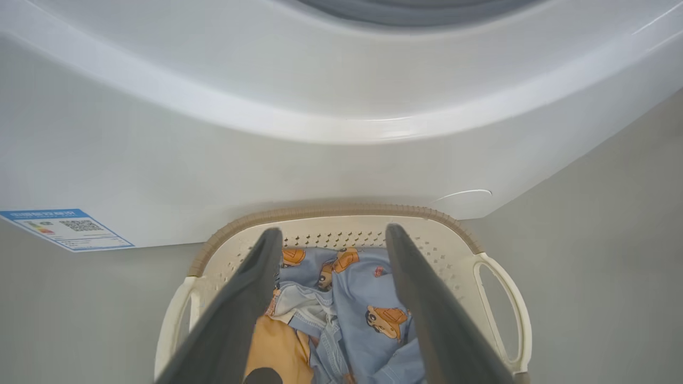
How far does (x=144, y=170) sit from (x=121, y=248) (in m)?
0.191

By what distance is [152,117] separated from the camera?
0.145 metres

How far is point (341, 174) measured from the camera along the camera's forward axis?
0.237 metres

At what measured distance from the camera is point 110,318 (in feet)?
0.954

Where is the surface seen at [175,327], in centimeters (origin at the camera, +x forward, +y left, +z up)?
(18.0, 11.2, -10.0)

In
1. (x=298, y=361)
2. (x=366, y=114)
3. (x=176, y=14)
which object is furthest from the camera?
(x=298, y=361)

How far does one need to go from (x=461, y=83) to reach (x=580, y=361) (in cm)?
48.5

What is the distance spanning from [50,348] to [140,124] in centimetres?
31.4

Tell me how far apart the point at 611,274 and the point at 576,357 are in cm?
19.5

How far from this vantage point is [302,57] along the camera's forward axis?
14.9 cm

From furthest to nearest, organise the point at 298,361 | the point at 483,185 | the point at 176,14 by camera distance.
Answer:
1. the point at 483,185
2. the point at 298,361
3. the point at 176,14

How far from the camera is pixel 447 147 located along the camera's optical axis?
0.761 feet

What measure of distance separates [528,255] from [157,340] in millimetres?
564

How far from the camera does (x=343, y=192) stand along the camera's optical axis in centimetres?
26.7

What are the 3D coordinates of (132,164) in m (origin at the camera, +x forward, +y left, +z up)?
(0.174, 0.136, 0.012)

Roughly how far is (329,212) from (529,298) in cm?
38.2

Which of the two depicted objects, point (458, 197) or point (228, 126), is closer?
point (228, 126)

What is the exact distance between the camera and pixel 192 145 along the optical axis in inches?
6.72

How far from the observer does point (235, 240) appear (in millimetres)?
247

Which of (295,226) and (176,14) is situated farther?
(295,226)

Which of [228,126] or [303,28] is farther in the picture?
[228,126]

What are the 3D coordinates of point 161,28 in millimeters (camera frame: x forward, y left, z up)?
(120, 81, 71)

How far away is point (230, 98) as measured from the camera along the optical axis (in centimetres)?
16.1
